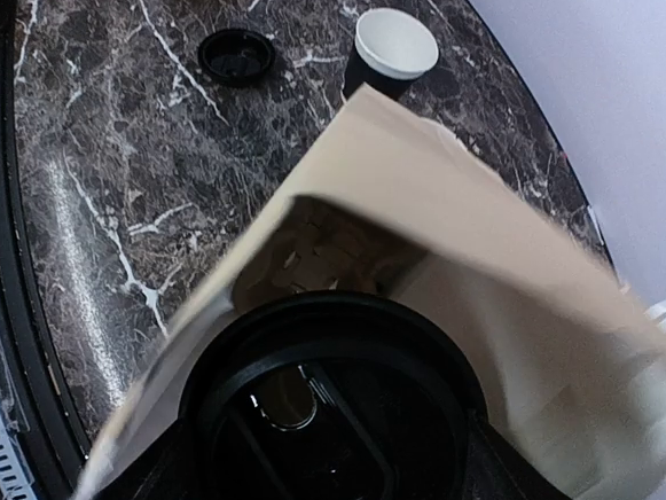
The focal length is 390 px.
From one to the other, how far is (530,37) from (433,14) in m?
0.163

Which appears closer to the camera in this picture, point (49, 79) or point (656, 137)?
point (49, 79)

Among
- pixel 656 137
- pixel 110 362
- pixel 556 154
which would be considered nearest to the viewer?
pixel 110 362

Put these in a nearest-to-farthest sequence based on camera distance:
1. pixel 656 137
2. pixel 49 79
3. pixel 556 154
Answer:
pixel 49 79 → pixel 656 137 → pixel 556 154

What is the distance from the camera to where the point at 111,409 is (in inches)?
11.95

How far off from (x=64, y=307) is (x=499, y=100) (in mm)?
607

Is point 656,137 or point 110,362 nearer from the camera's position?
point 110,362

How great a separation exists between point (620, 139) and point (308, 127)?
448mm

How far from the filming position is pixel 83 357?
0.307m

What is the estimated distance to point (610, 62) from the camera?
0.415 metres

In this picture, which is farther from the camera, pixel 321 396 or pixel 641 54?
pixel 641 54

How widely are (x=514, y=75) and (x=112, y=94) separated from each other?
0.575m

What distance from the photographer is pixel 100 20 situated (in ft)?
1.268

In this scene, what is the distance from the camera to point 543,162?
1.669ft

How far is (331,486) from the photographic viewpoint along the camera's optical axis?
0.091 metres

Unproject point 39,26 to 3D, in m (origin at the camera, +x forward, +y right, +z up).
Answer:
(0.362, -0.392, 0.296)

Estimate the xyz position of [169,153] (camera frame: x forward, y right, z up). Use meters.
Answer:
(0.374, -0.169, 0.100)

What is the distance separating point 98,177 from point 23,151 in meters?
0.107

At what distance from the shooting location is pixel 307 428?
9.4 centimetres

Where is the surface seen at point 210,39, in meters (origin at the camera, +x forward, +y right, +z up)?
(0.395, -0.142, 0.243)

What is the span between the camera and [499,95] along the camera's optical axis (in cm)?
51.6

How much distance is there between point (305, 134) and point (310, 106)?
0.131 ft

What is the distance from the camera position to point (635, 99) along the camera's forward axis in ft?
1.325
